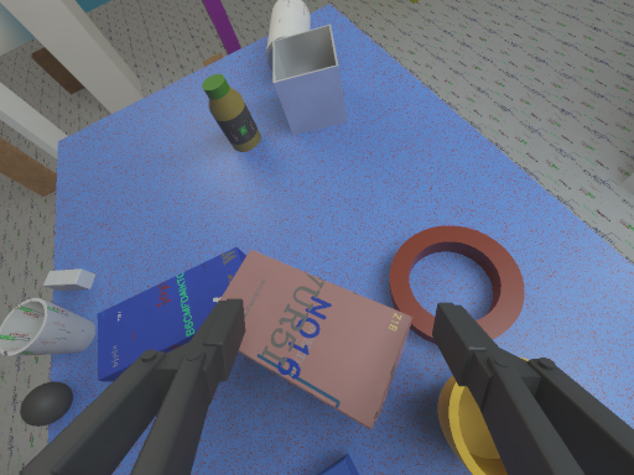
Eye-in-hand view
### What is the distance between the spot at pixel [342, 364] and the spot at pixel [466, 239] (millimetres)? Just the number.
195

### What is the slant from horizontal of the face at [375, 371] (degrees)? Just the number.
0

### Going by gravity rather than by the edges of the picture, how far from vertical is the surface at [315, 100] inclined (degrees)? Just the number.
0

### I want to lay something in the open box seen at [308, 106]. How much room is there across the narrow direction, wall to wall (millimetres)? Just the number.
74

